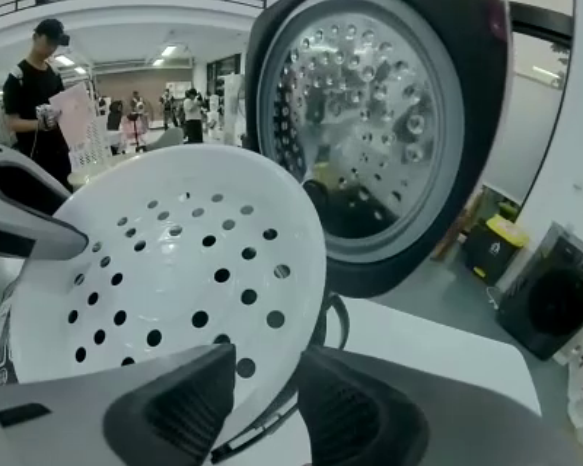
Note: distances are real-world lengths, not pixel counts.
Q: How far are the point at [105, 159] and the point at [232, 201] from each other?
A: 55.2 in.
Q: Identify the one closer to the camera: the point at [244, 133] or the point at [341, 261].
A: The point at [341, 261].
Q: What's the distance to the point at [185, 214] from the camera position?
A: 6.5 in.
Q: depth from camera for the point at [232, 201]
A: 6.4 in.
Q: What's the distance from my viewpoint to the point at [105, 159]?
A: 39.6 in.
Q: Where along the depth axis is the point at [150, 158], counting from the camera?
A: 5.9 in.
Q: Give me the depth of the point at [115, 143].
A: 76.6 in.
